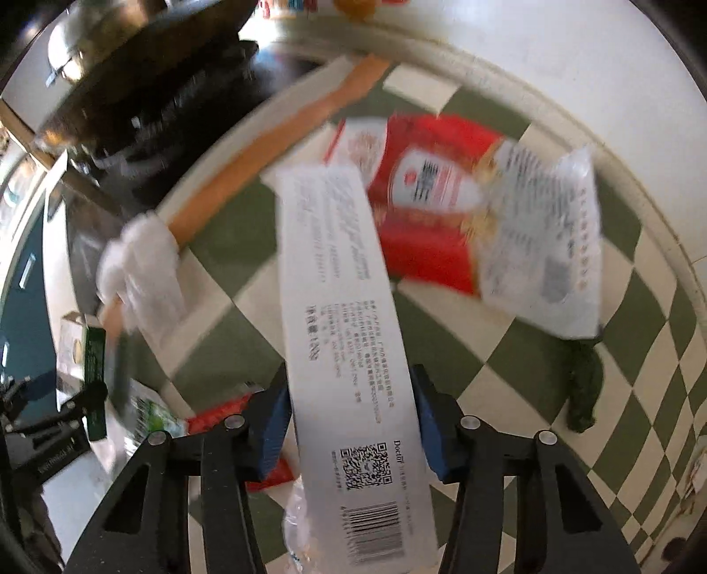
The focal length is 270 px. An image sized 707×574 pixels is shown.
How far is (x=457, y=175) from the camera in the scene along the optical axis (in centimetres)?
18.2

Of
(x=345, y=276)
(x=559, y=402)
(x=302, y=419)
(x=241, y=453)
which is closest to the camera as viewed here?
(x=241, y=453)

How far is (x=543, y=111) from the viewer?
0.590 feet

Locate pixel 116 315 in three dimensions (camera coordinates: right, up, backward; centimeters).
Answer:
(-23.2, -1.7, -19.8)

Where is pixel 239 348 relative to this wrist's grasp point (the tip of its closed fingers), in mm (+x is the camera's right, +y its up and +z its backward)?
(-80, 2, -48)

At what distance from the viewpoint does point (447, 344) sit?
0.166 metres

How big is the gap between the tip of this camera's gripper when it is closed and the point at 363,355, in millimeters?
29

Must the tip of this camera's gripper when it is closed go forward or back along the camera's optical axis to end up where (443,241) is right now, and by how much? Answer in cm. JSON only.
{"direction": "forward", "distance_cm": 4.4}

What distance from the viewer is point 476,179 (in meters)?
0.180

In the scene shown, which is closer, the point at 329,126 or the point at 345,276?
the point at 345,276

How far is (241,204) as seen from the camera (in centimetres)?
20.1

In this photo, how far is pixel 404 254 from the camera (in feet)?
0.580

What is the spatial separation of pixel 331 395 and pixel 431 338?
0.091 metres

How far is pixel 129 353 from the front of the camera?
0.187 meters

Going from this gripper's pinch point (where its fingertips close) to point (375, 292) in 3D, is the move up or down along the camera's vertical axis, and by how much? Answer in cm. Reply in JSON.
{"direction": "up", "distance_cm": 3.9}

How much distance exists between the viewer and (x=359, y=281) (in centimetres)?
11.6

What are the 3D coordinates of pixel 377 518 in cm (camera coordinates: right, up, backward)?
(0.8, -8.2, -7.9)

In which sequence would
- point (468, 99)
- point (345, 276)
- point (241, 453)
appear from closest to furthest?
point (241, 453)
point (345, 276)
point (468, 99)

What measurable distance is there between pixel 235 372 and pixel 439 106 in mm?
275

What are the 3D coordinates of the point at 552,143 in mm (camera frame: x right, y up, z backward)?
(183, 142, -178)

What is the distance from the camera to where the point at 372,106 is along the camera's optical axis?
0.208 meters

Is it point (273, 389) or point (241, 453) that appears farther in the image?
point (273, 389)

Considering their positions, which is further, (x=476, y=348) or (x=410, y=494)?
(x=476, y=348)

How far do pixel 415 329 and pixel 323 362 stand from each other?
3.33 inches

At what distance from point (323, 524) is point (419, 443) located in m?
0.049

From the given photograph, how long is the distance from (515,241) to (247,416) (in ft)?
0.617

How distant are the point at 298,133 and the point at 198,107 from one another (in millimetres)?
161
